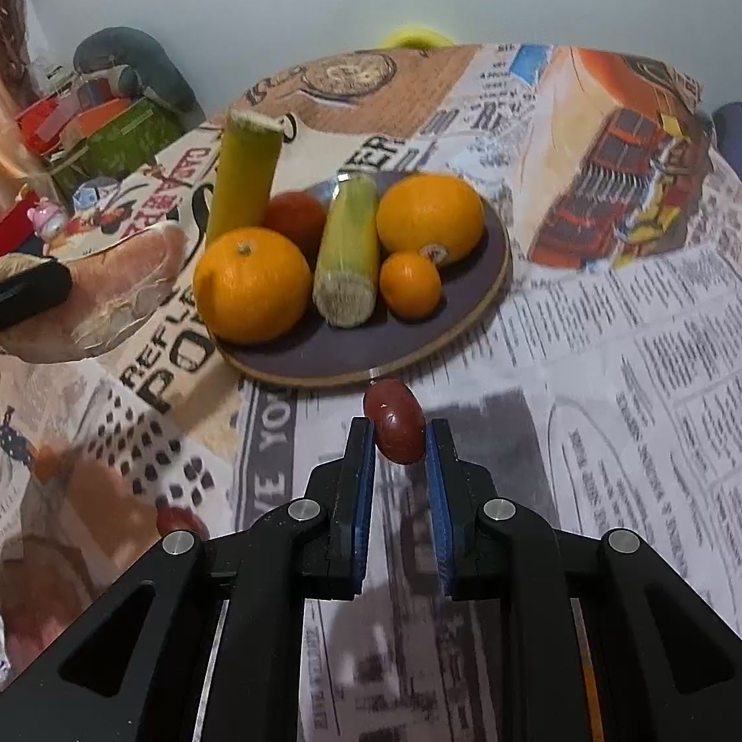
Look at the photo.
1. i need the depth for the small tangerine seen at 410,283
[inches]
8.0 inches.
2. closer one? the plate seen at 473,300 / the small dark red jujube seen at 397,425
The small dark red jujube.
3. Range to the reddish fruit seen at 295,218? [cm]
24.9 centimetres.
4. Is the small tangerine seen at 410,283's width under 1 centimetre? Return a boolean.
False
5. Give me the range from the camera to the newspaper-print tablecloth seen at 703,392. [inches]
6.3 inches.
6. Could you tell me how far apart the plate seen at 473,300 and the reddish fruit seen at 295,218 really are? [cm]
12.6 centimetres.
